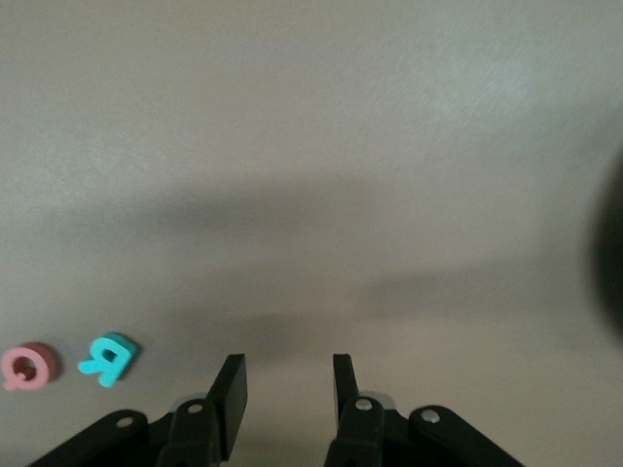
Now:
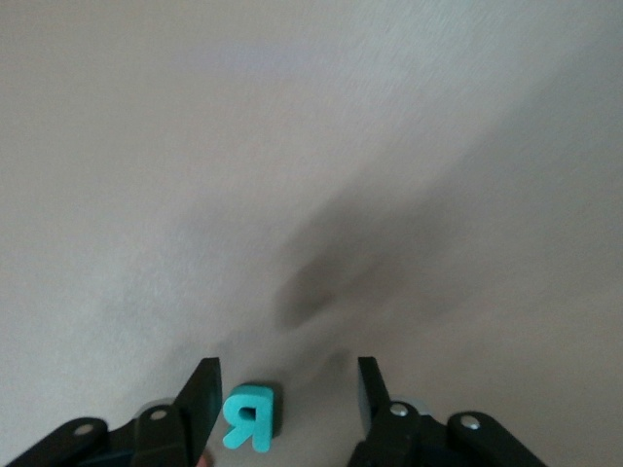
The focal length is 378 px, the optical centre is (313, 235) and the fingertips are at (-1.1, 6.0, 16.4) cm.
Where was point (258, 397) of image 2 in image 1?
[122, 348]
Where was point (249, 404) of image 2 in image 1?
[113, 349]
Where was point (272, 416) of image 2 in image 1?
[125, 366]
